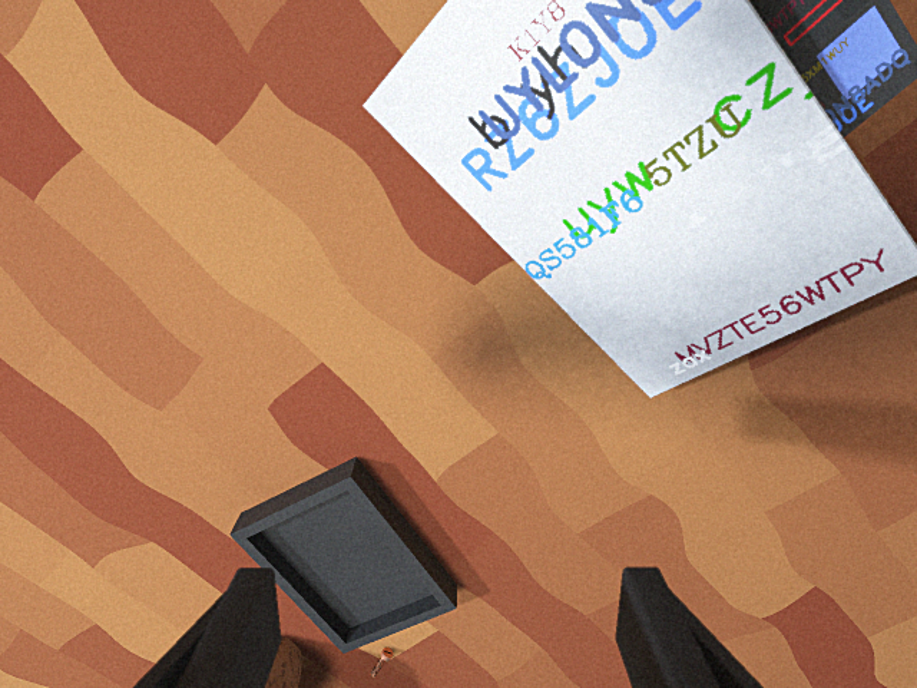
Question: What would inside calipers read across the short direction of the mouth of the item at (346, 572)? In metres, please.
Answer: 0.05

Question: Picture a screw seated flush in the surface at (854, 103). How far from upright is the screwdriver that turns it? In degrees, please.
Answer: 0

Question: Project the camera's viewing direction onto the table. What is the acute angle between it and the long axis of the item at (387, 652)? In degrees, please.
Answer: 25

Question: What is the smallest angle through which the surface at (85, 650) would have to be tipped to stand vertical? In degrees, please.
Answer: 90

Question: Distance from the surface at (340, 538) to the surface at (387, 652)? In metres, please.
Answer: 0.07

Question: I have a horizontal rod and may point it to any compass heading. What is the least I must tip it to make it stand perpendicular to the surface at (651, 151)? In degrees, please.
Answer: 70

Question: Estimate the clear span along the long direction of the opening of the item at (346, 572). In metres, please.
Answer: 0.07

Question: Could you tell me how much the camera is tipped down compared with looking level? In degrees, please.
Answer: 65

